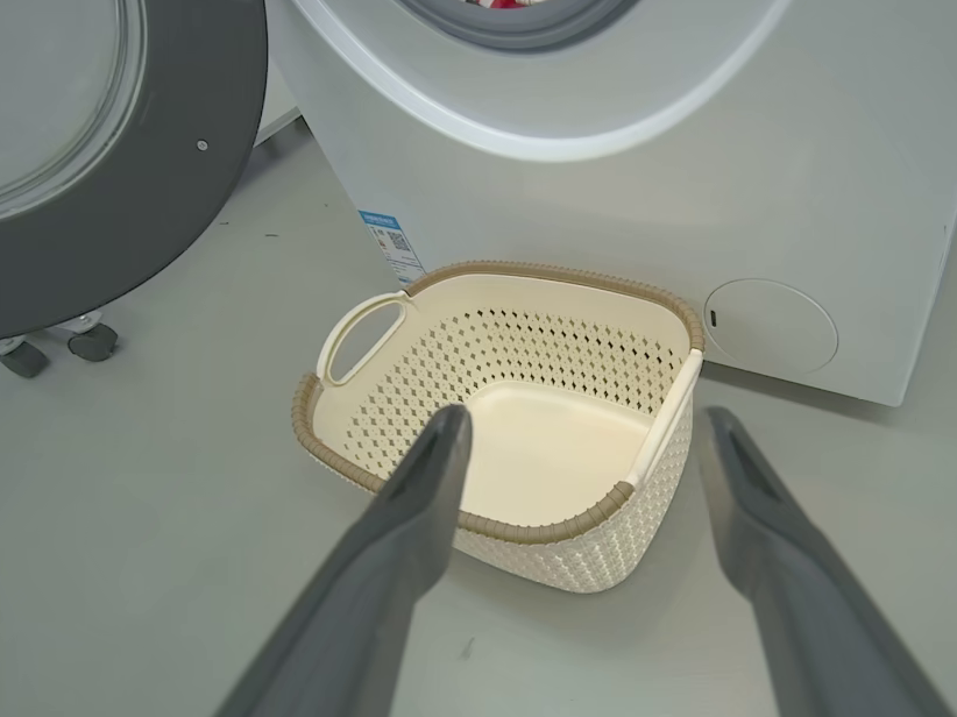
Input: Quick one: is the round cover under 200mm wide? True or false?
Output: true
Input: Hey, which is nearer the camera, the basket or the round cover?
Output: The round cover.
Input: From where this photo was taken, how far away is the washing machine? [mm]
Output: The washing machine sits about 380mm away.
